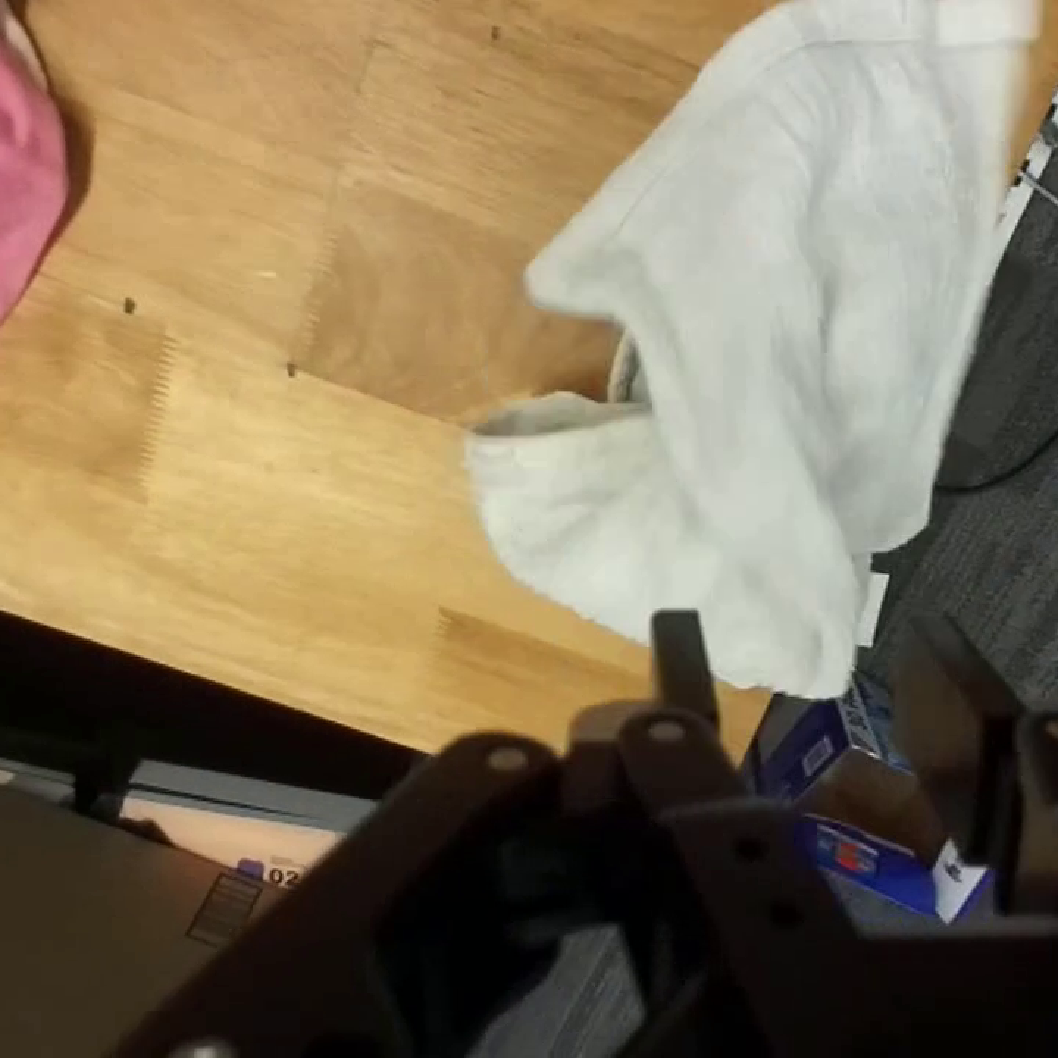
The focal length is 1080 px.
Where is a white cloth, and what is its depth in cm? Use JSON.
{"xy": [778, 244], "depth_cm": 36.2}
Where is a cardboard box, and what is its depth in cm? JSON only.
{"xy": [47, 920], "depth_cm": 82.1}
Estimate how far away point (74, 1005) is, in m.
0.773
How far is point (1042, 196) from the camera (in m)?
1.321
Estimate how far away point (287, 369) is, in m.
0.425
